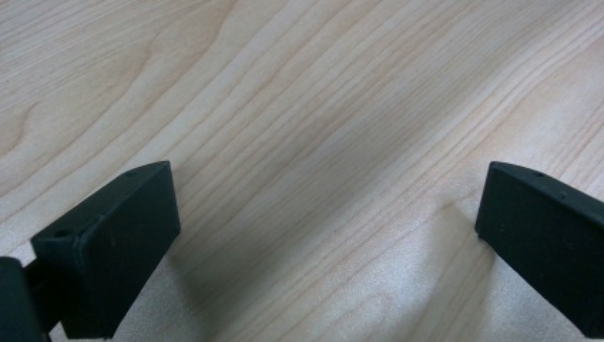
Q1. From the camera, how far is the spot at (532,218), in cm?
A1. 7.5

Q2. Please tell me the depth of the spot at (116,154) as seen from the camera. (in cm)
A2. 12.3

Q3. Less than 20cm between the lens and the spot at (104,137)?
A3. yep

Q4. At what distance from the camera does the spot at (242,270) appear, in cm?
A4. 10.7

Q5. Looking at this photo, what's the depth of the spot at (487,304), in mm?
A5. 104

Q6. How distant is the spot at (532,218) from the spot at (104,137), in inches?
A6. 5.8

